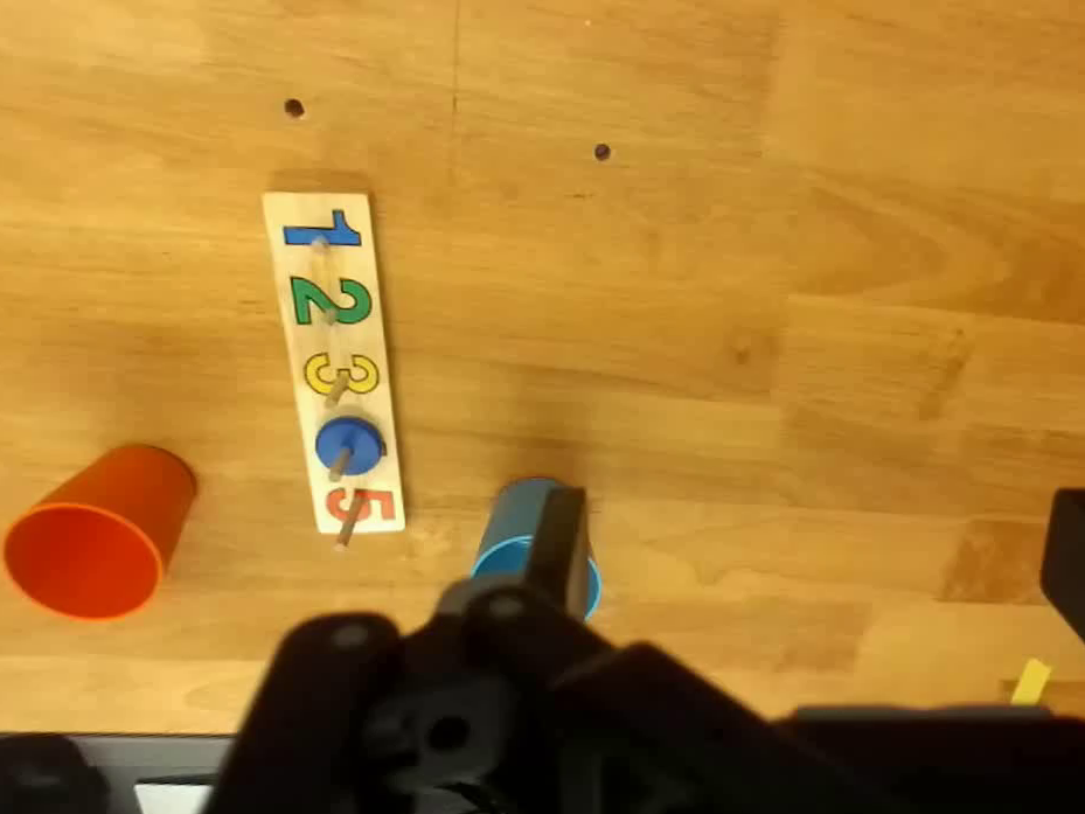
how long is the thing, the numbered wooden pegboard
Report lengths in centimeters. It's 21.4 cm long.
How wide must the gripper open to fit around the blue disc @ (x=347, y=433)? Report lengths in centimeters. Maybe 4.0 cm.
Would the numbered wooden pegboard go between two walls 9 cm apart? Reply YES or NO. YES
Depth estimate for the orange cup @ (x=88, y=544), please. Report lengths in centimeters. Looks like 49.6 cm.
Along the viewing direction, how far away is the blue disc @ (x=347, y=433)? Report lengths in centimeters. It's 51.2 cm away.
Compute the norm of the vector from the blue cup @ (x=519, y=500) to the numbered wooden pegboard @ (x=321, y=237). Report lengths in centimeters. Close to 19.1 cm.
